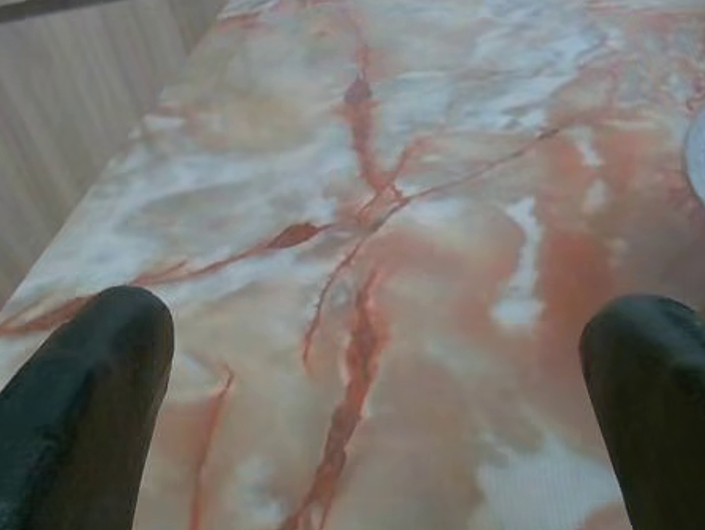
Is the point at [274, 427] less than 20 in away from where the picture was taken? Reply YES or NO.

YES

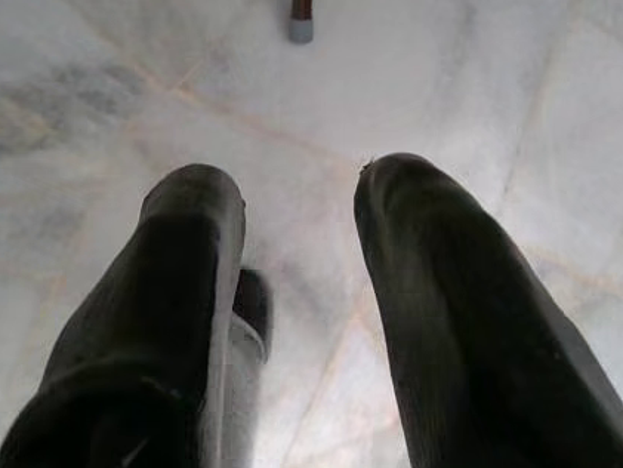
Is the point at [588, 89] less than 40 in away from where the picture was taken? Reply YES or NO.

YES

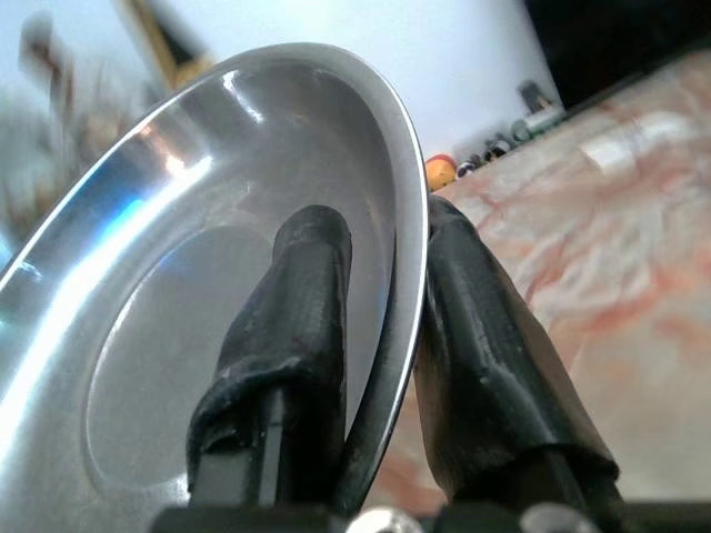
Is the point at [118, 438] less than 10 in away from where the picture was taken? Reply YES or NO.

YES

